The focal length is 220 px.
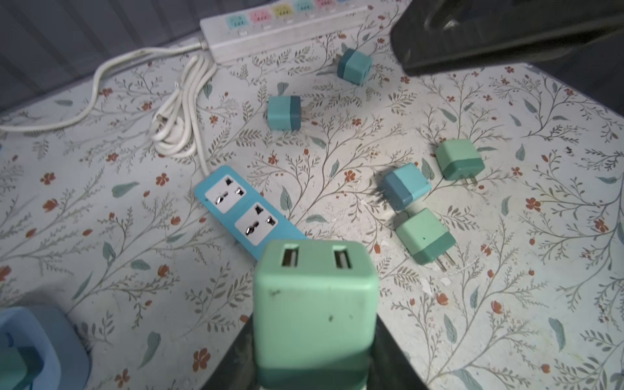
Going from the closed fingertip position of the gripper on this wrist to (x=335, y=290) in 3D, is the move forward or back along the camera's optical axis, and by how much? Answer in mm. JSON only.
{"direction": "back", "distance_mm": 28}

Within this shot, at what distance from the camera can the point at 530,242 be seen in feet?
0.854

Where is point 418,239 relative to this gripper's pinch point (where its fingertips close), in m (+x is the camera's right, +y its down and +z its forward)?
(0.113, -0.007, 0.138)

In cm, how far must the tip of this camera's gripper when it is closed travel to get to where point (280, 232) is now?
13.7

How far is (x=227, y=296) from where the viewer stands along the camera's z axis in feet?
0.747

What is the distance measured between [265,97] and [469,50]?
311mm

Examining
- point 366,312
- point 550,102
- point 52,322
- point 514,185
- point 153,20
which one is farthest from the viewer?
point 153,20

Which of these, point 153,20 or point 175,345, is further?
point 153,20

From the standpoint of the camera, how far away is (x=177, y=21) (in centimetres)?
41.9

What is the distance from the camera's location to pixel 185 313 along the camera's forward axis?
22.0cm

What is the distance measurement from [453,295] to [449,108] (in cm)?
26.4

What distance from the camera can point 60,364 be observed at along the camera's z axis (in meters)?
0.178

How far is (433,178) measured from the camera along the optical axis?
294 millimetres

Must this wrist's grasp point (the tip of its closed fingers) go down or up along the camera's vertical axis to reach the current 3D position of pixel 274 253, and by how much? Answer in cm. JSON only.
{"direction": "up", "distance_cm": 3.2}

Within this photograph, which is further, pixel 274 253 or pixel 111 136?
pixel 111 136

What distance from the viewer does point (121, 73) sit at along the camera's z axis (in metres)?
0.362

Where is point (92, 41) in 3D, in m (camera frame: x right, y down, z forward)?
(-0.363, -0.237, 0.361)

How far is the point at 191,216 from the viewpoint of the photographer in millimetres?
263

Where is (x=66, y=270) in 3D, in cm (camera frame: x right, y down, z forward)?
(-26.3, 7.5, 23.4)

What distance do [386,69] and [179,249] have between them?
0.408 meters

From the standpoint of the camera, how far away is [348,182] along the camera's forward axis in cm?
28.8

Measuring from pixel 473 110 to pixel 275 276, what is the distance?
417mm

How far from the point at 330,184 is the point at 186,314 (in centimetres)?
20.6

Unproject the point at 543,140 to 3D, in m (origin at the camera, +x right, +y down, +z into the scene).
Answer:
(0.343, -0.076, 0.325)

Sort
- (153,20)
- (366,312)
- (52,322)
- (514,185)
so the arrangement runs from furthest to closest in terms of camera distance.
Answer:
(153,20)
(514,185)
(52,322)
(366,312)

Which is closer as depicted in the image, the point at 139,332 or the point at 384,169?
the point at 139,332

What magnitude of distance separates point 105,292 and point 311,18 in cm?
47.2
